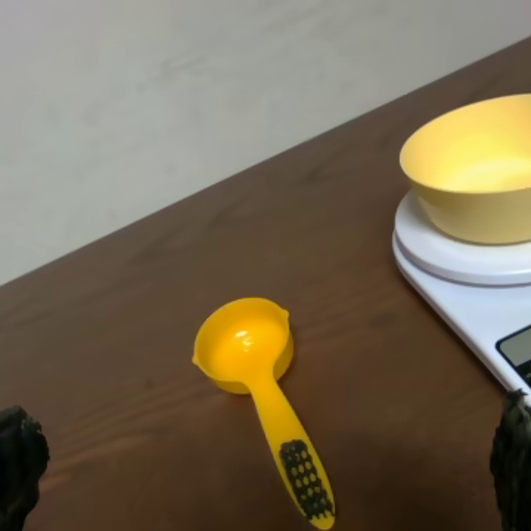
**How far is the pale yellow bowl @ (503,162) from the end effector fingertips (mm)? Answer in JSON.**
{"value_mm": 293}

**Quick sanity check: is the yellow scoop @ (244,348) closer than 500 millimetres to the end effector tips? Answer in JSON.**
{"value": true}

